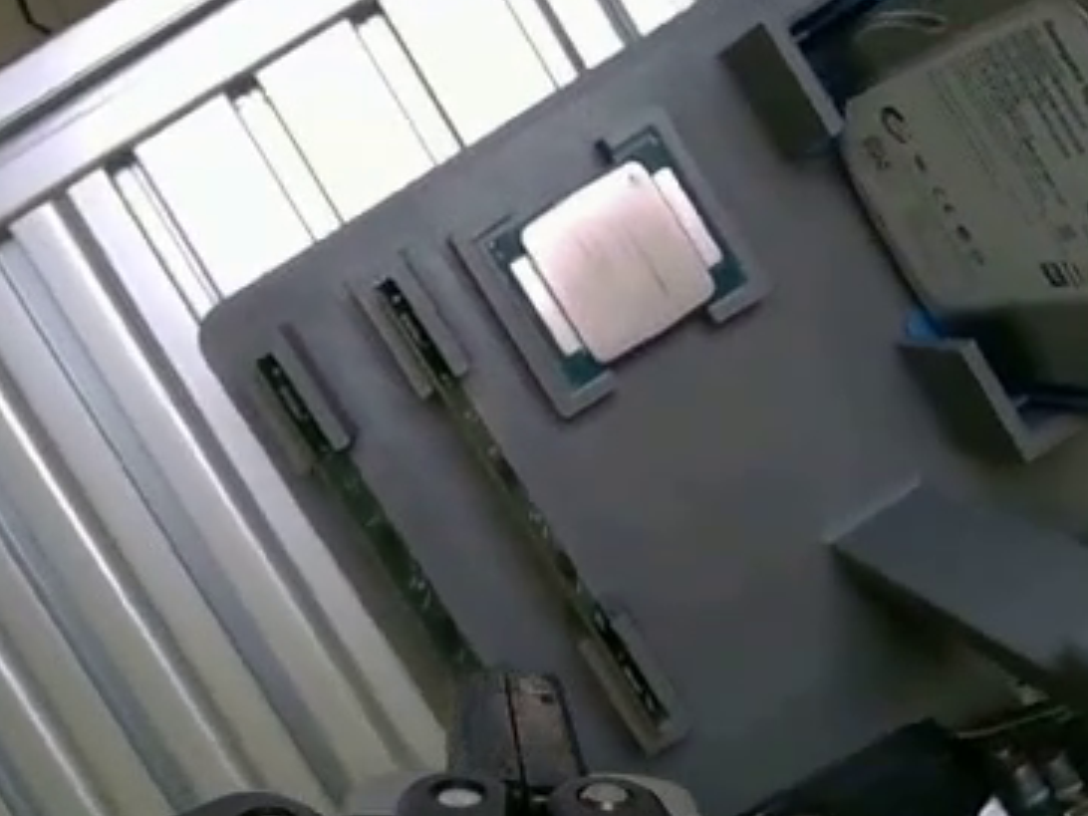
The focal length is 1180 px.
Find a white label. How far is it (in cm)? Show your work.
Pixel: (1011, 171)
Edge pixels: (949, 46), (1076, 300)
Size in the image = sqrt((1076 - 949)**2 + (300 - 46)**2) = 284 px
Actual size ~ 6.0 cm
Depth = focal length * actual size / size in the image = 1180 * 6.0 / 284 = 24.9 cm
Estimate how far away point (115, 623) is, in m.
0.332
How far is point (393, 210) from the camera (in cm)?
32.0
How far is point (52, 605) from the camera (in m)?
0.333
